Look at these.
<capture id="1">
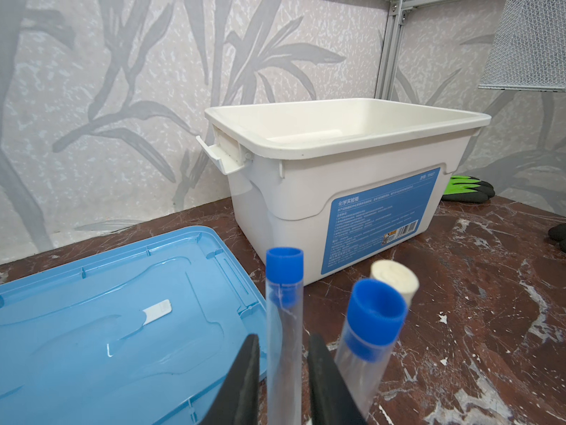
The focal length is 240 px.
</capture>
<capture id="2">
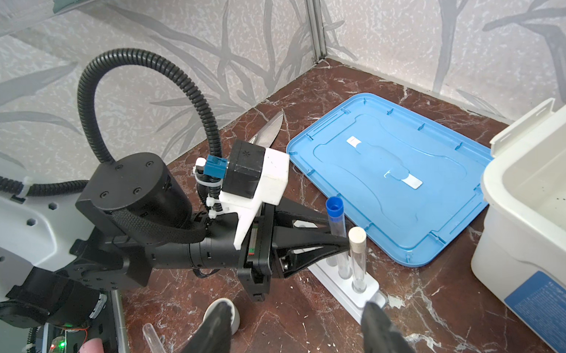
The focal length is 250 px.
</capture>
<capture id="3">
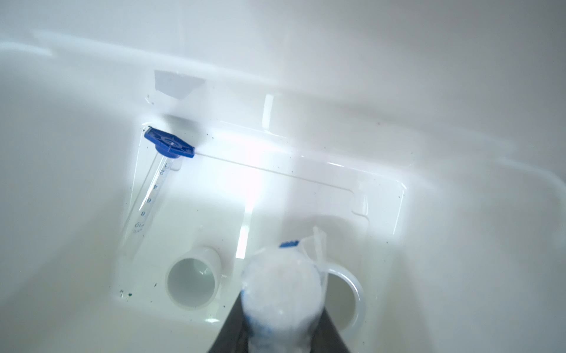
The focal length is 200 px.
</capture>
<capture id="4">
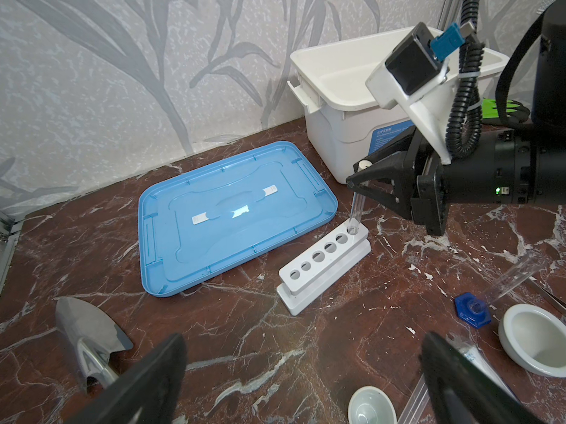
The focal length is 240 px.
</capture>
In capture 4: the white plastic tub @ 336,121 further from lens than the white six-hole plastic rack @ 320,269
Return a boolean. True
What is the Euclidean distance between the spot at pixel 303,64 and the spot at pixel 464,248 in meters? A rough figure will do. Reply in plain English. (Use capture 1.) The spot at pixel 464,248 lies at a distance from the spot at pixel 303,64 of about 0.47 m.
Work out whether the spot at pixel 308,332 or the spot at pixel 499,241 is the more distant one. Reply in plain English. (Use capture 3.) Of the spot at pixel 308,332 and the spot at pixel 499,241, the one with the larger depth is the spot at pixel 499,241.
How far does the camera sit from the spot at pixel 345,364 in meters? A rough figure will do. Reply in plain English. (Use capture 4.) By my estimate, the spot at pixel 345,364 is 0.29 m from the camera.
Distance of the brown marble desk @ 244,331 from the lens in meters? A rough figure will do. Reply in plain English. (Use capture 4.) The image puts the brown marble desk @ 244,331 at a depth of 0.33 m.
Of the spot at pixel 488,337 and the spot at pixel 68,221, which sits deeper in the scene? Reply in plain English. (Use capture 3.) Of the pair the spot at pixel 488,337 and the spot at pixel 68,221, the one farther out is the spot at pixel 68,221.
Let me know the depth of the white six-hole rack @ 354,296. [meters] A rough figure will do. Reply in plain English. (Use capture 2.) Measured from the camera, the white six-hole rack @ 354,296 is 0.29 m away.
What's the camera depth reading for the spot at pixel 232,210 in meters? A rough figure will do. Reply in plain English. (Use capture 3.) The camera is separated from the spot at pixel 232,210 by 0.20 m.
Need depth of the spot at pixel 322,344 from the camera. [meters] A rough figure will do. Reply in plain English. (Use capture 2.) Seen from the camera, the spot at pixel 322,344 lies at a depth of 0.32 m.
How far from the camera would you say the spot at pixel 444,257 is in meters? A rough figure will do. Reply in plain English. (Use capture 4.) The camera sees the spot at pixel 444,257 at a depth of 0.35 m.
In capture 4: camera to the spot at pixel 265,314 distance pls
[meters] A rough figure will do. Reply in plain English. The spot at pixel 265,314 appears at a camera distance of 0.34 m.
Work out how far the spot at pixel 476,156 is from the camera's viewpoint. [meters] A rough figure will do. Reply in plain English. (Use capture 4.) The camera is separated from the spot at pixel 476,156 by 0.17 m.
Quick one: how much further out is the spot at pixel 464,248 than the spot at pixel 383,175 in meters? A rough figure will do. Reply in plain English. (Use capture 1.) The additional distance from the camera to the spot at pixel 464,248, beyond the spot at pixel 383,175, is 0.11 m.
